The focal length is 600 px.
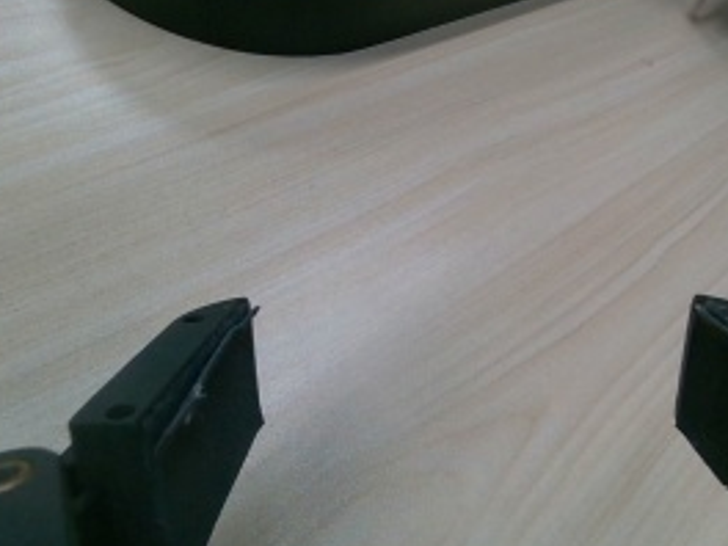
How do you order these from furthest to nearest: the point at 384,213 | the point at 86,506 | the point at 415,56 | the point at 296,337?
the point at 415,56 > the point at 384,213 > the point at 296,337 > the point at 86,506

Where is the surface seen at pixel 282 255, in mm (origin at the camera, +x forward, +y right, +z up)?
(166, -22, 5)

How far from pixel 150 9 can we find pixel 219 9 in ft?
0.077

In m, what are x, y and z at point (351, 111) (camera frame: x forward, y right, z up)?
(0.201, -0.004, 0.053)

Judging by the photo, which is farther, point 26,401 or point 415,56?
point 415,56

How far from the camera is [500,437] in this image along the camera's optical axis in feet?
0.492

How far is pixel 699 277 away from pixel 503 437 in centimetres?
9.9

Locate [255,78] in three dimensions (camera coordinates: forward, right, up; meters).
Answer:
(0.199, -0.035, 0.063)

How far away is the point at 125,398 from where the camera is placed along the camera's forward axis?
0.071 metres

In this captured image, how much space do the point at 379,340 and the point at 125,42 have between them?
12.4 cm

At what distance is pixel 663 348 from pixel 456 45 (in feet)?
0.447

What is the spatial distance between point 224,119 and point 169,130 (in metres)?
0.017

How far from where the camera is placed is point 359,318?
0.161 m

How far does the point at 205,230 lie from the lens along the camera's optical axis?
0.165 metres

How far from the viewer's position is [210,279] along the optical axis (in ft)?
0.518

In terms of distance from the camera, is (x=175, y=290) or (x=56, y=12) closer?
(x=175, y=290)

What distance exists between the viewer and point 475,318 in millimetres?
168

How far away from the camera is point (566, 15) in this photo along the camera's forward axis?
0.262 meters

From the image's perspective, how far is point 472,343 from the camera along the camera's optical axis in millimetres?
163

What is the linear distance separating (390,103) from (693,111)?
0.450 feet

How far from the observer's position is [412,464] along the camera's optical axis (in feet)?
0.466

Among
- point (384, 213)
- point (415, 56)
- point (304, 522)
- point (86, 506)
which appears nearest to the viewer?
point (86, 506)

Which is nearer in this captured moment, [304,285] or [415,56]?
[304,285]
